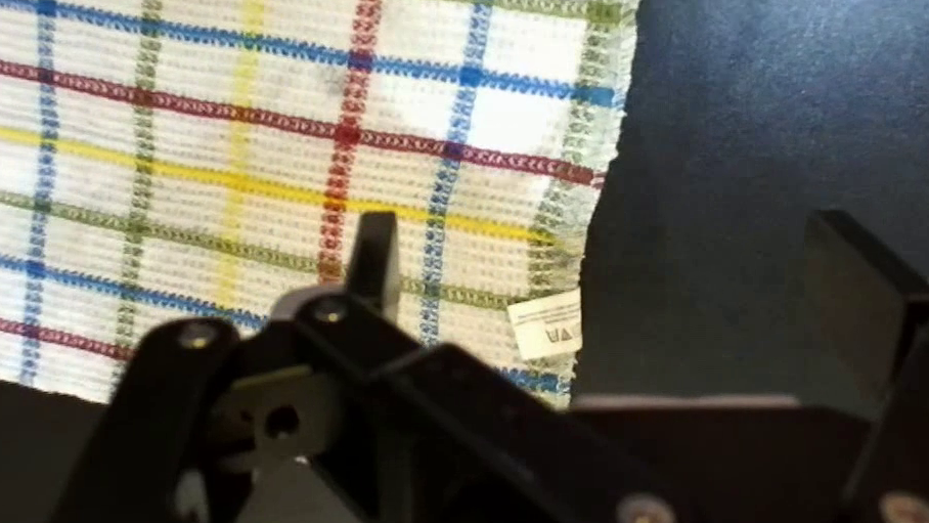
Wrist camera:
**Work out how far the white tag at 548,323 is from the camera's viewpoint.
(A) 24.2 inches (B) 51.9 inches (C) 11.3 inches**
(C)

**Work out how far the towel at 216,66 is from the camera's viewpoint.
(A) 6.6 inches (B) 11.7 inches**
(B)

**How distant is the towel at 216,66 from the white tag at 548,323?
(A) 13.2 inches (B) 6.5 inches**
(B)

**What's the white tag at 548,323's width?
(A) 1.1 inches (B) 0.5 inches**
(A)

